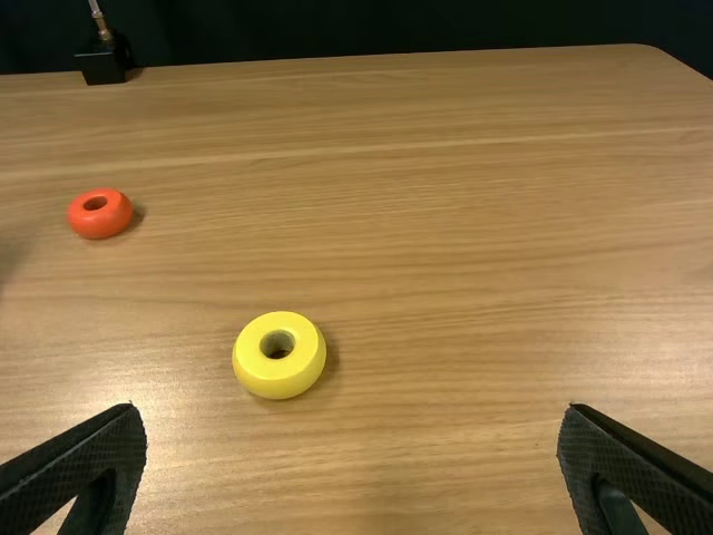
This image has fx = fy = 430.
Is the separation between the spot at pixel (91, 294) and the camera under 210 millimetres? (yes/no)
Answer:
no
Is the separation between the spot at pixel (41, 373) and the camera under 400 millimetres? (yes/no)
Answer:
yes
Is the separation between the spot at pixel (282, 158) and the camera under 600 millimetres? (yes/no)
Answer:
yes
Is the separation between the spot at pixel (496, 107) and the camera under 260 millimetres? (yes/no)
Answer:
no
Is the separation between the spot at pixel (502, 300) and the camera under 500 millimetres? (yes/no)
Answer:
yes
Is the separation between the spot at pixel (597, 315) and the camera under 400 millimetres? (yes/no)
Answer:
yes
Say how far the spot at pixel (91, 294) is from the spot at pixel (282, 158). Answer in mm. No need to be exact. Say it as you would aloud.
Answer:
one hundred ninety-three millimetres
